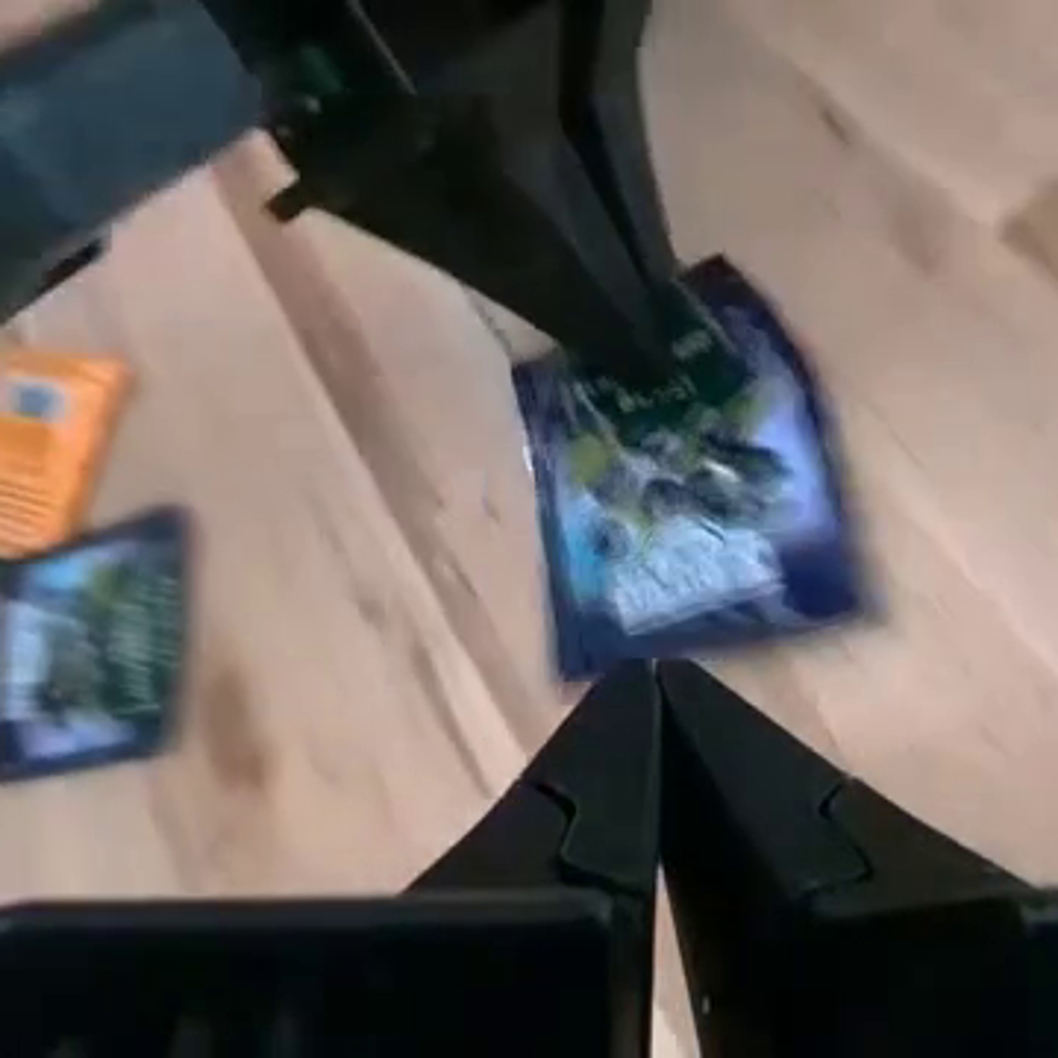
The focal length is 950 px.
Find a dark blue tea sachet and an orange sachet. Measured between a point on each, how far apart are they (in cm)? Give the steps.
Dark blue tea sachet: at (692, 492), depth ≈ 18.9 cm
Orange sachet: at (36, 456), depth ≈ 28.6 cm
Gap across the image ≈ 18.7 cm
Depth gap = 28.6 - 18.9 = 9.7 cm
Distance = √(gap across the image² + depth gap²) = √(18.7² + 9.7²) = 21.1 cm
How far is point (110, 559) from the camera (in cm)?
25.9
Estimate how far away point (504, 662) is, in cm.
20.0
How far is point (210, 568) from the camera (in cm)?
24.6
